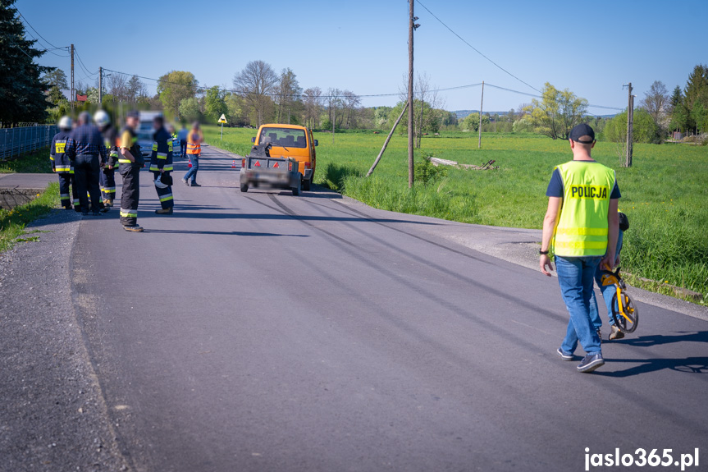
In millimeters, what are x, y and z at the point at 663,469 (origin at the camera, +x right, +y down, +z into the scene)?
(1725, 1304, 3537)

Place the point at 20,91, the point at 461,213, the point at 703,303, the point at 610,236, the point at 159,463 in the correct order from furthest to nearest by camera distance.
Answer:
the point at 20,91 → the point at 461,213 → the point at 703,303 → the point at 610,236 → the point at 159,463

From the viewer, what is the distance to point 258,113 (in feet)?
142

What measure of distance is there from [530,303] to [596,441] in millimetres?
3563

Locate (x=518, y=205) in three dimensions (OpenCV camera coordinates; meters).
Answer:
(5.42, -1.00, 20.83)

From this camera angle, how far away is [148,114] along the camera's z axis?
9406mm

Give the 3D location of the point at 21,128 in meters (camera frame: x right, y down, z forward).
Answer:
(-16.72, -5.41, 31.91)

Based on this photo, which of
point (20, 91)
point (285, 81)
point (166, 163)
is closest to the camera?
point (166, 163)

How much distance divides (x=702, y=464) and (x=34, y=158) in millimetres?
34456

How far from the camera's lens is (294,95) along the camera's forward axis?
63.6 metres

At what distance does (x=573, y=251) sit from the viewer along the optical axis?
16.3ft

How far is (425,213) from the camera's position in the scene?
17.1m

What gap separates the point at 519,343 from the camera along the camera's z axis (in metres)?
5.71

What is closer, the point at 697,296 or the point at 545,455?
the point at 545,455

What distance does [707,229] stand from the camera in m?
12.7

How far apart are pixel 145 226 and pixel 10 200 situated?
29.9 feet

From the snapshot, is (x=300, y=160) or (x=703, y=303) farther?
(x=300, y=160)

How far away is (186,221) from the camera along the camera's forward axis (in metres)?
12.5

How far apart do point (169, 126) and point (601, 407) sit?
26.0ft

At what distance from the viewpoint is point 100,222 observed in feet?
38.7

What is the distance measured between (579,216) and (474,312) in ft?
6.84

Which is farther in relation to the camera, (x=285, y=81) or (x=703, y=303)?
(x=285, y=81)

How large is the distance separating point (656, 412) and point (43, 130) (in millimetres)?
40796
